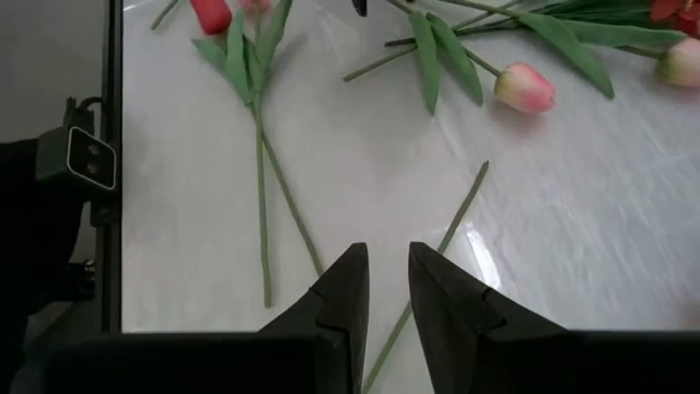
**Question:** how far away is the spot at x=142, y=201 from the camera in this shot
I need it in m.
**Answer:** 0.296m

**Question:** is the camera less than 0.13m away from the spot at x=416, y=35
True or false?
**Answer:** False

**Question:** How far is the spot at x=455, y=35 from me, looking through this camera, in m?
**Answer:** 0.304m

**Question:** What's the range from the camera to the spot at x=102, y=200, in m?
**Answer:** 0.290m

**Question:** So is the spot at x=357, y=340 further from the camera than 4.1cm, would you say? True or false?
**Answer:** True

